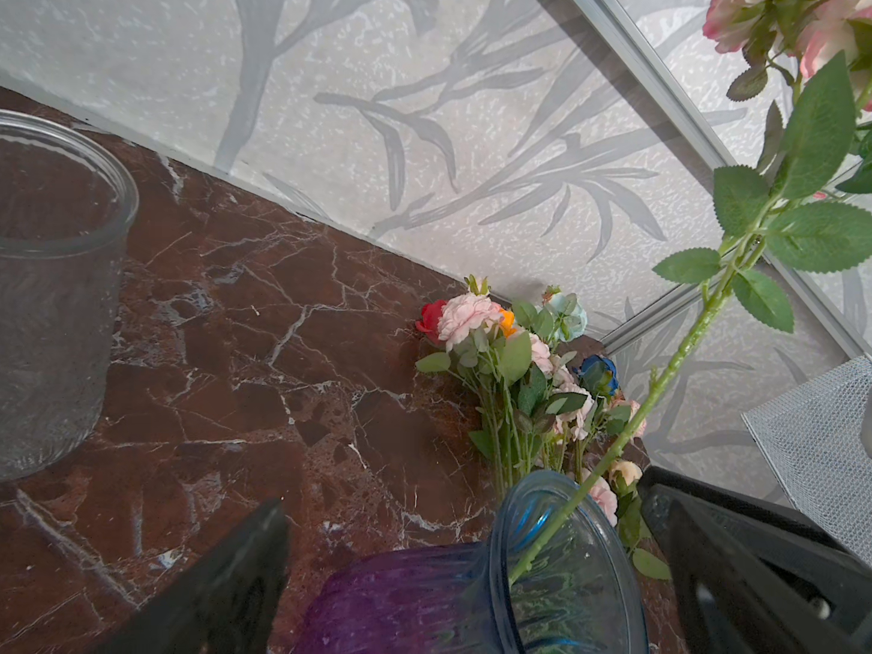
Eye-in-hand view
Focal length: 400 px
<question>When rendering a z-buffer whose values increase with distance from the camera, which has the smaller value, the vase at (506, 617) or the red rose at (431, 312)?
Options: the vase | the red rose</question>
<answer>the vase</answer>
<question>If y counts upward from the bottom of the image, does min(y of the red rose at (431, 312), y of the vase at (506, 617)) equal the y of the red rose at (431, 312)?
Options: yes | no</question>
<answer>no</answer>
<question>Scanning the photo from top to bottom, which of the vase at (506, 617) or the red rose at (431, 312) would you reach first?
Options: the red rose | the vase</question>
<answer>the red rose</answer>
